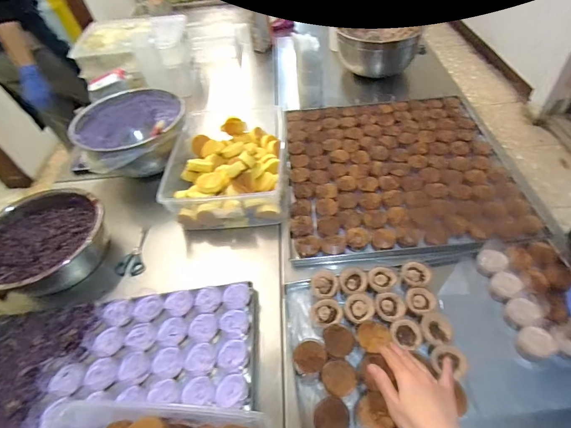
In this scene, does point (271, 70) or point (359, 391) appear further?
point (271, 70)

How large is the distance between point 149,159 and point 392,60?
35.05 inches

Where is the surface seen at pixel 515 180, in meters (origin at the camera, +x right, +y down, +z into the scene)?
(0.598, -0.087, 0.819)

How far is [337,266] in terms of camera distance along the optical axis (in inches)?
30.24

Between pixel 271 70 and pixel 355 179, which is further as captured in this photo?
pixel 271 70

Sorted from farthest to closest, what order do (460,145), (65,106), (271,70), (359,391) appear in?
1. (65,106)
2. (271,70)
3. (460,145)
4. (359,391)

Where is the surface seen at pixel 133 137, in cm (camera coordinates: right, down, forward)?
(-46.5, -23.8, 109.2)

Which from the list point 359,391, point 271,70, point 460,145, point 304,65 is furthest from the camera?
point 271,70

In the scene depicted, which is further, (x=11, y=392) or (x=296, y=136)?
(x=296, y=136)

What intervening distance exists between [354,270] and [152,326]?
0.408 m

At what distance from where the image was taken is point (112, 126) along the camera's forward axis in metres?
1.030

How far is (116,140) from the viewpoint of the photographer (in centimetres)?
103.9

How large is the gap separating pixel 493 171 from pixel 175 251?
33.04 inches

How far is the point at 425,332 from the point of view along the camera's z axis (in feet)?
1.914

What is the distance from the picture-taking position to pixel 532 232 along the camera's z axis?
698mm

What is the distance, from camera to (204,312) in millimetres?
679

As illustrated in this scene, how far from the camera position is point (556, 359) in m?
0.567

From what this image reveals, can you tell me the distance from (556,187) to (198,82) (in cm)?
184.2

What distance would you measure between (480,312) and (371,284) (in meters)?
0.224

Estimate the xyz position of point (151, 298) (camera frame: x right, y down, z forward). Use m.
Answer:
(-0.269, 0.171, 0.712)

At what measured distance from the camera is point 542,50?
74.96 inches

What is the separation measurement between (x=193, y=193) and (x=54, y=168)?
6.078 ft

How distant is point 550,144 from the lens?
192.3 cm
